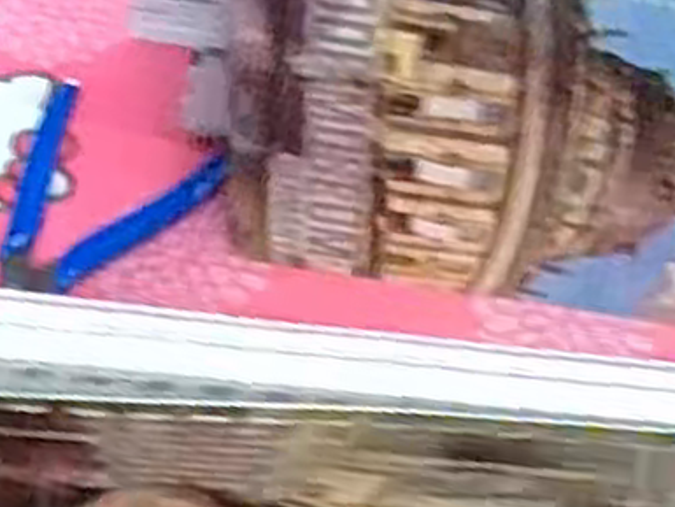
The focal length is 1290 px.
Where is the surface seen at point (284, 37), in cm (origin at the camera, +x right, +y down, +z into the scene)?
(-1.8, -7.2, 43.0)

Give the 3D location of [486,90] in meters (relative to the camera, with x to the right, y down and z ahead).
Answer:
(0.050, -0.054, 0.428)

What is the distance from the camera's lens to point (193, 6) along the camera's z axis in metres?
0.459

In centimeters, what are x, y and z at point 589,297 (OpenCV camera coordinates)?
(9.5, 1.6, 48.2)

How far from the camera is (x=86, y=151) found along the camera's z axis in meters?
0.538

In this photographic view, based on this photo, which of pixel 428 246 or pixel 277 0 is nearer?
pixel 277 0

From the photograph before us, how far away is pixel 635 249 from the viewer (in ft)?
1.520

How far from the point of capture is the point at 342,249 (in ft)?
1.598

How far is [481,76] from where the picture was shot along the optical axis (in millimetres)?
426

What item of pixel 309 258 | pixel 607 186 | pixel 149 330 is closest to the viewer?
pixel 149 330

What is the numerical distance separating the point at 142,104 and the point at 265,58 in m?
0.145

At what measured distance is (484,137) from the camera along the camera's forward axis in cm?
44.2

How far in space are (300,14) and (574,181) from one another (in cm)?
11.1

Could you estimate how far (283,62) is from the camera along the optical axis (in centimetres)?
43.5

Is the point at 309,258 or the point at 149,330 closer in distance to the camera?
the point at 149,330

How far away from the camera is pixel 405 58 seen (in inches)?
16.75

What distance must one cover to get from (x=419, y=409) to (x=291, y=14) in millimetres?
306

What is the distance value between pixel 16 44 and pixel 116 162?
3.09 inches

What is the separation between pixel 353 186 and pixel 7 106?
173mm

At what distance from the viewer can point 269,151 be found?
466mm

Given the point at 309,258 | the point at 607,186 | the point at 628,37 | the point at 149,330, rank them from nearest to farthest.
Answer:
the point at 149,330, the point at 628,37, the point at 607,186, the point at 309,258

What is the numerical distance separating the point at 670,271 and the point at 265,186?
15.2 centimetres

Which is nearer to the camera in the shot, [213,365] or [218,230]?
[213,365]
